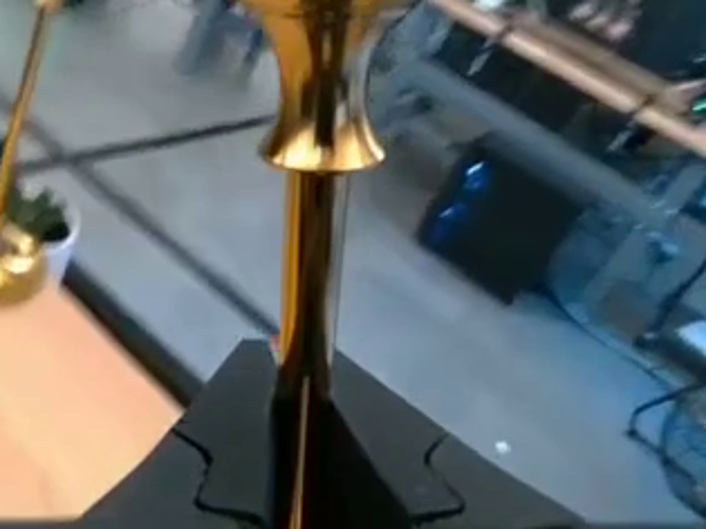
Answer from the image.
**Question:** Measured from the camera, is point (258,256) farther than point (660,265)? Return a boolean.
**Answer:** false

**Question:** Of the two, point (146,34) and point (482,270), which one is farther back?
**Answer:** Point (146,34), by depth.

**Question:** Quick sanity check: point (135,32) more than 4.7 meters out from the camera? Return a boolean.
**Answer:** false

**Question:** Measure the straight-line distance from point (135,32) to point (258,256). In m, please.
**Answer:** 1.7 meters

